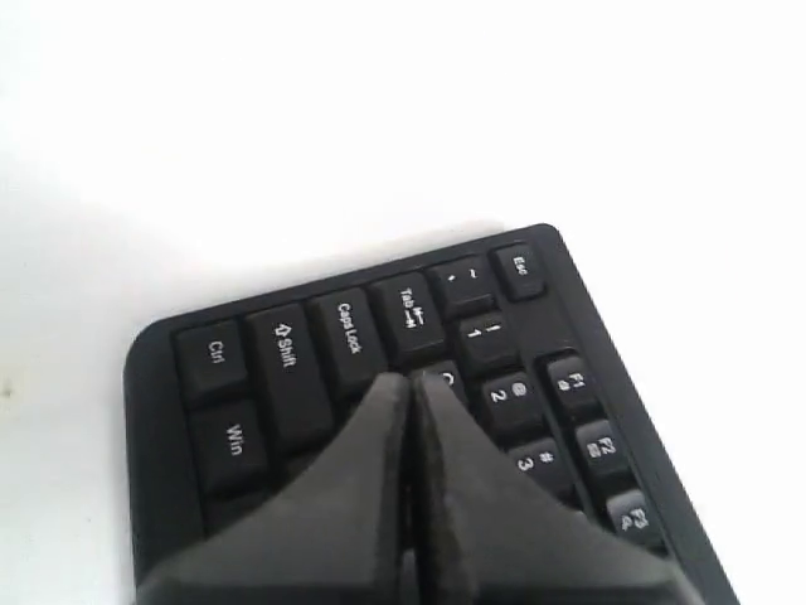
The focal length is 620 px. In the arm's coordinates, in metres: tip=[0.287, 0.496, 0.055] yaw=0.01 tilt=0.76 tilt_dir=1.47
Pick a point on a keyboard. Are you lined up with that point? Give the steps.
Keyboard: pixel (242, 387)
Spot straight below the gripper: (376, 483)
Error right in the picture ~ -0.039 m
Error up in the picture ~ 0.022 m
Picture right, in the arm's axes = (cos(yaw), sin(yaw)) = (cos(0.01), sin(0.01)) = (1.000, 0.010)
Picture up, in the arm's axes = (-sin(yaw), cos(yaw)) = (-0.010, 1.000)
Move = error right * picture right + error up * picture up = -0.039 * (1.000, 0.010) + 0.022 * (-0.010, 1.000) = (-0.039, 0.022) m
New position = tip + move = (0.287, 0.496) + (-0.039, 0.022) = (0.248, 0.518) m
Length of the move = sqrt((-0.039)**2 + 0.022**2) = 0.045 m
Lined up (within 0.02 m)? 0.045 >= 0.02, so no
